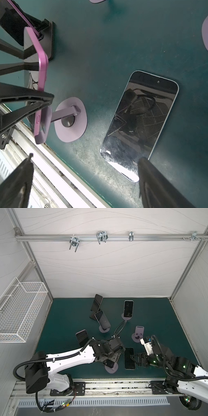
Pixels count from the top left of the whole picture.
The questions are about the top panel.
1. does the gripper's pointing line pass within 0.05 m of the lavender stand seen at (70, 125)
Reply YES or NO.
NO
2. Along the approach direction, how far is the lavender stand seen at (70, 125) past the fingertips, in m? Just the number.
0.15
